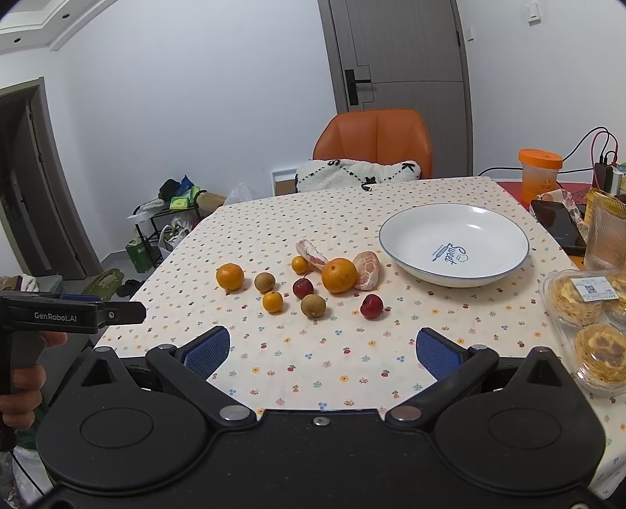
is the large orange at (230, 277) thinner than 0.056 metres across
yep

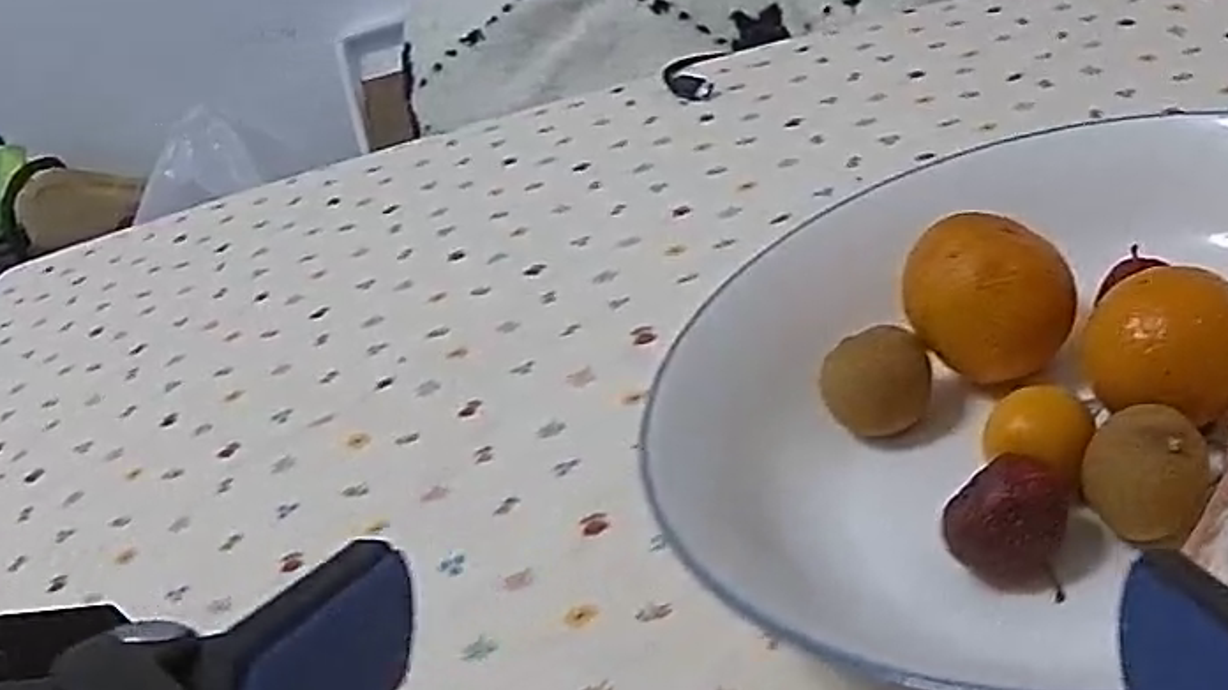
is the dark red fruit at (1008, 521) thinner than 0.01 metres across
nope

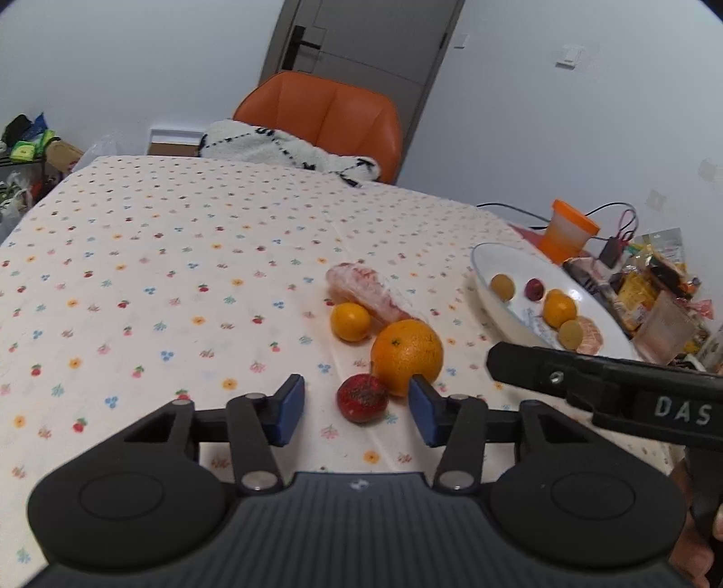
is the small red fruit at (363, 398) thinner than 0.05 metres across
yep

